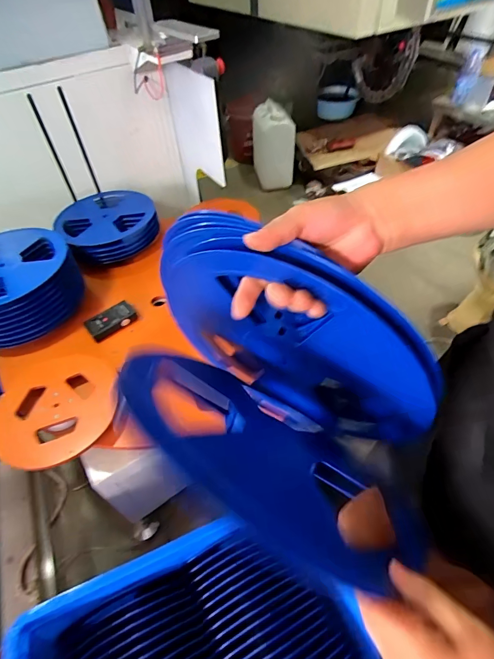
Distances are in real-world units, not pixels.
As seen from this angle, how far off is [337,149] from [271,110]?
1.599ft

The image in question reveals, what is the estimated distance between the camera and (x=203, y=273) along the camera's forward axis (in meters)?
0.37

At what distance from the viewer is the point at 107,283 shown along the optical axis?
110.7cm

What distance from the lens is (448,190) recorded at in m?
0.31

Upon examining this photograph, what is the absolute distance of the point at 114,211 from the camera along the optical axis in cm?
124.4

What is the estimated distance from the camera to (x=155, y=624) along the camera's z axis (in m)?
0.67

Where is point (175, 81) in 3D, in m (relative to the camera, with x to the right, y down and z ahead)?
(-0.234, -0.808, 1.203)

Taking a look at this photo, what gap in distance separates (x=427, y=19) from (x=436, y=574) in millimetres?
2392

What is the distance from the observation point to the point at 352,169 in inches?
90.88

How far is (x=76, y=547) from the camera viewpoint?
3.562ft

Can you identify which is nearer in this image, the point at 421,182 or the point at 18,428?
the point at 421,182

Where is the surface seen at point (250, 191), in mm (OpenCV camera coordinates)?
(22, -877, 2353)

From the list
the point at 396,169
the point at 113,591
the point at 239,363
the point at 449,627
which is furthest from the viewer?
the point at 396,169

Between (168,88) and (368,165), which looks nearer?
(168,88)

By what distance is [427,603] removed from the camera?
0.790ft

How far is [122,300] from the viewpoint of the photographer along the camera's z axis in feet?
3.41

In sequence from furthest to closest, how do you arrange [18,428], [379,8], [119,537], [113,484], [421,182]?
[379,8]
[119,537]
[113,484]
[18,428]
[421,182]

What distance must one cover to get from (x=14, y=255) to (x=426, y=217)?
1017mm

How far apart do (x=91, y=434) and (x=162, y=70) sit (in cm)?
110.3

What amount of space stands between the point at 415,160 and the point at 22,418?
2268 millimetres

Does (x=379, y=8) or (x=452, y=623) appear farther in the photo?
(x=379, y=8)

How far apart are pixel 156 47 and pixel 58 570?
1468mm

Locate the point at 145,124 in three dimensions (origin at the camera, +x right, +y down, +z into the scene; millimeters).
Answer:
(-369, -748, 1344)
